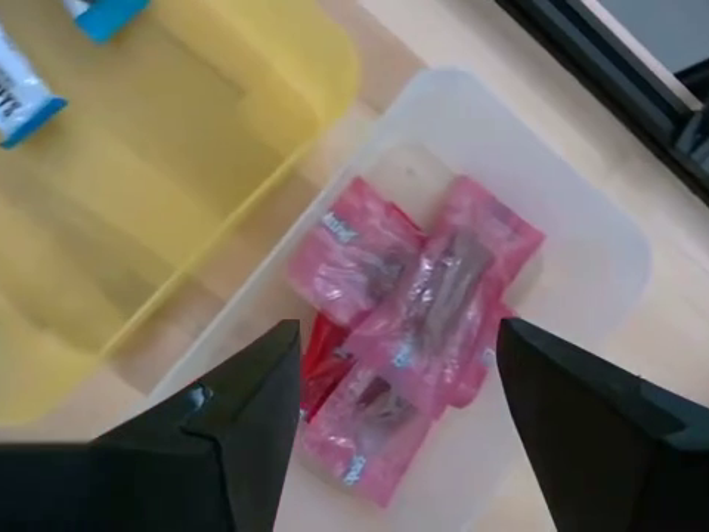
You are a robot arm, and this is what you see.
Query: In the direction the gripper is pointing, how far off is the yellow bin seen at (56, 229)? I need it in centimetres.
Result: About 11.9 centimetres.
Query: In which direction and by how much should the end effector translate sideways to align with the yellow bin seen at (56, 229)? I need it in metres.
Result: From here, 0.156 metres left.
